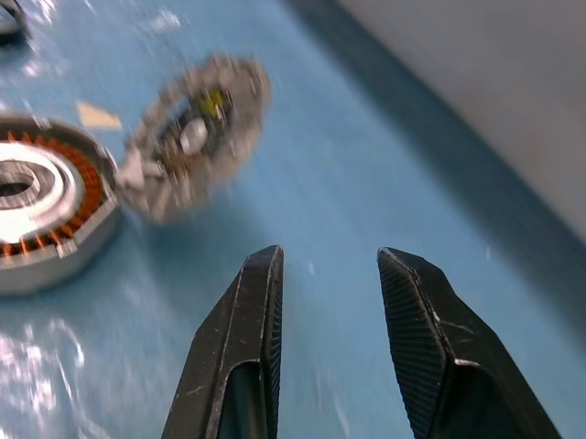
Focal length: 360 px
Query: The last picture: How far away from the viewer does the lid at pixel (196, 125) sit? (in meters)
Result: 0.185
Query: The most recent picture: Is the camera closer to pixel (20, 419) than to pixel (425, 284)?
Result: no
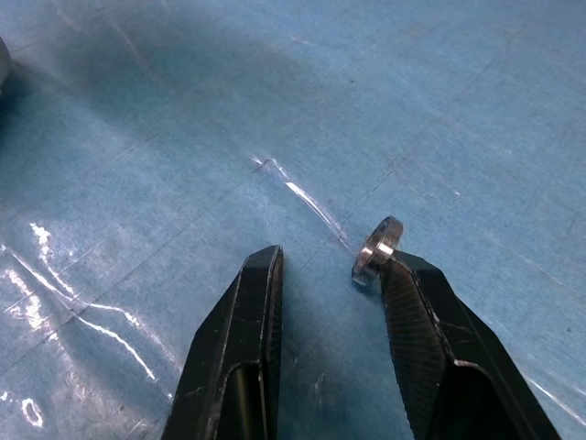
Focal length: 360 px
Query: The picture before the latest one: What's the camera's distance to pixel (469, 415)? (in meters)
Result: 0.061
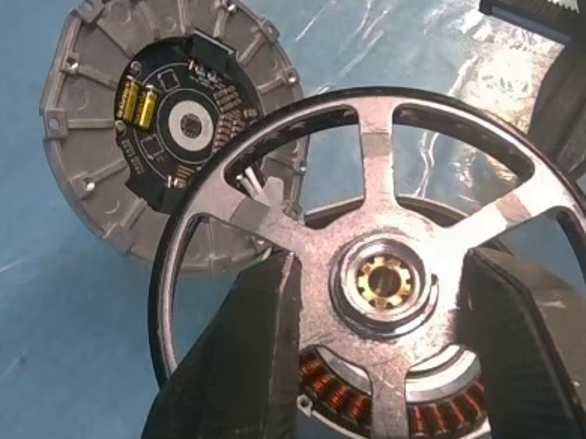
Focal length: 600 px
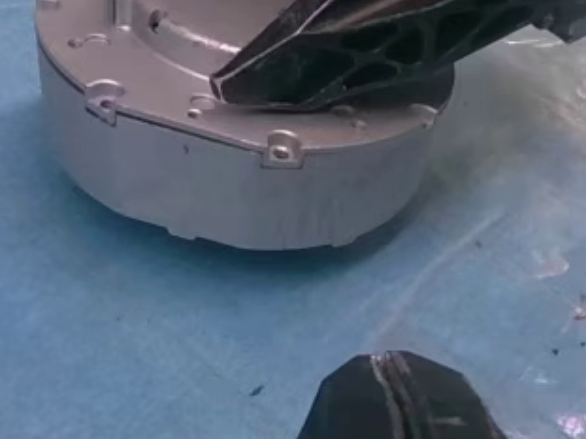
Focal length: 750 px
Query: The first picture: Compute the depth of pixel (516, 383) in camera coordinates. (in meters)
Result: 0.057
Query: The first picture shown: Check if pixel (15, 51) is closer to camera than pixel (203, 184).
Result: no
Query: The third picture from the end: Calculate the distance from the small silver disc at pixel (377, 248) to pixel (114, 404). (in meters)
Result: 0.073
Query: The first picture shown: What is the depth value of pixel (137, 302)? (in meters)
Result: 0.188
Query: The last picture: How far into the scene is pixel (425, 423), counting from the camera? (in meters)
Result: 0.074
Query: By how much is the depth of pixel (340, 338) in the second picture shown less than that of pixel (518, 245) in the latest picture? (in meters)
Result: 0.095
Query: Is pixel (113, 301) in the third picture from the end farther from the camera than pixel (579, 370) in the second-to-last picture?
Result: yes
